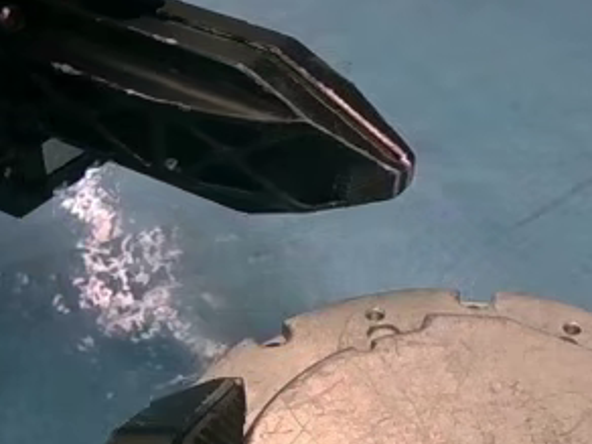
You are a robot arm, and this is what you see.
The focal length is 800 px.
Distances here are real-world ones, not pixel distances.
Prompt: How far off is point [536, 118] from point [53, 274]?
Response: ~14.9 centimeters

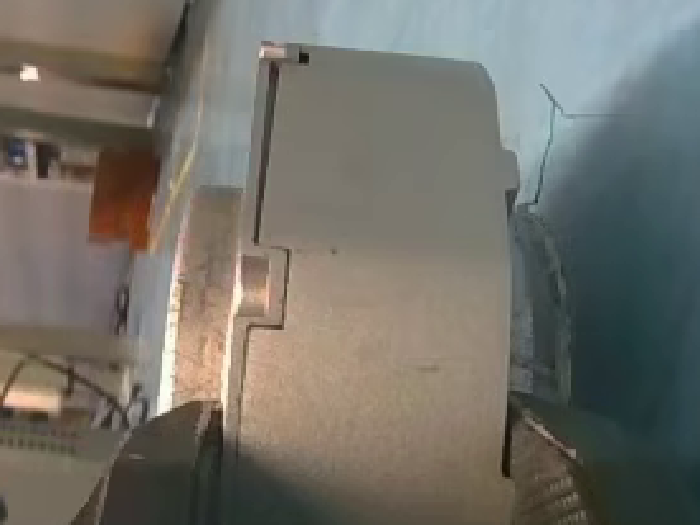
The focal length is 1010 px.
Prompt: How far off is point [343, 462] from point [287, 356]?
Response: ~1.1 centimeters

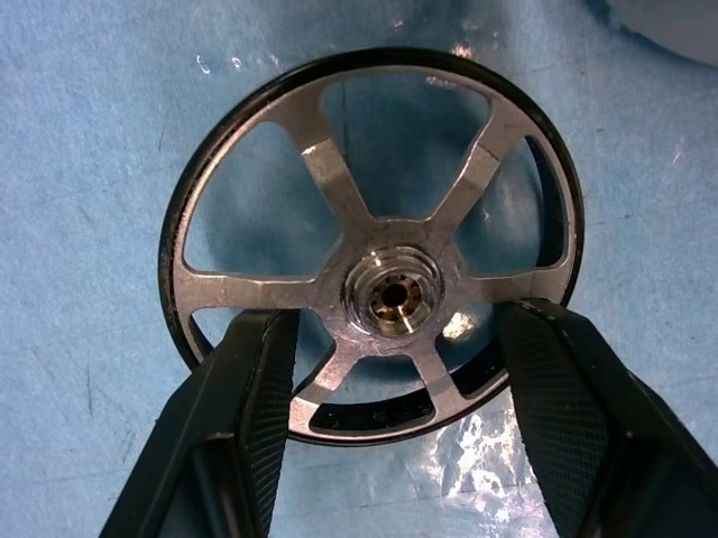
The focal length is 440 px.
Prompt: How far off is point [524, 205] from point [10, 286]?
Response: ~14.2 centimeters

